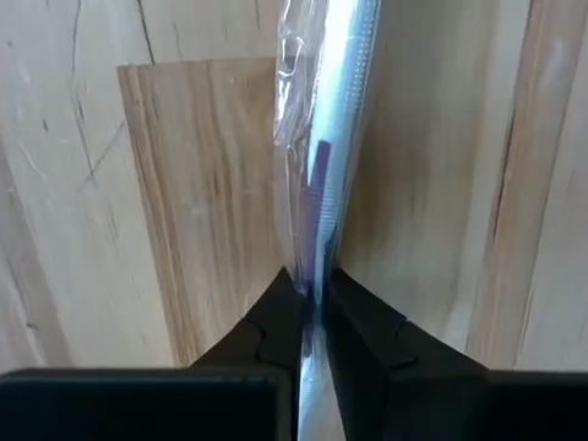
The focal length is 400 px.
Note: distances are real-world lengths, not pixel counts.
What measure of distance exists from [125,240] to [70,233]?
11 millimetres

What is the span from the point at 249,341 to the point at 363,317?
22mm

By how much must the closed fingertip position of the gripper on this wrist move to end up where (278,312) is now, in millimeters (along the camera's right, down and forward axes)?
(-8, -4, -40)

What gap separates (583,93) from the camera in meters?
0.061

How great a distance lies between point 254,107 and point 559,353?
81 millimetres

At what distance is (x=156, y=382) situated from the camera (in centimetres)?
3.4

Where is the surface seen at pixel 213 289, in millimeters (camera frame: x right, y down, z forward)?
(-17, 14, 82)

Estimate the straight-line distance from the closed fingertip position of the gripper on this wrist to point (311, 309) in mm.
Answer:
23

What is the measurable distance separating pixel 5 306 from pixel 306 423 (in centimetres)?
8.0

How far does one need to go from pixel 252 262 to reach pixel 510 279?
5.0 centimetres

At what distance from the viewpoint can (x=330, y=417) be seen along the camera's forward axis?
0.106 meters

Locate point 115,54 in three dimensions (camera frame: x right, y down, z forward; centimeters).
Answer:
(-2.8, -2.6, 6.1)

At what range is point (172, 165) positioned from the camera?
0.228ft

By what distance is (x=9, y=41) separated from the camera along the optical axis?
0.198 feet

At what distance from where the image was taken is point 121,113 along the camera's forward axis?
0.214ft

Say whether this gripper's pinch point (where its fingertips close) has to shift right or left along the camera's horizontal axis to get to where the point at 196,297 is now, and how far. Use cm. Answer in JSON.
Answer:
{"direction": "left", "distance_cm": 2.6}

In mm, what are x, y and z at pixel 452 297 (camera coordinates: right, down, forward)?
(31, 15, 80)

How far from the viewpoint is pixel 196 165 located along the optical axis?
0.069 m

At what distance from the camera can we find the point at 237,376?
0.113 feet

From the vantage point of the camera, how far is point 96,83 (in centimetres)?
6.3
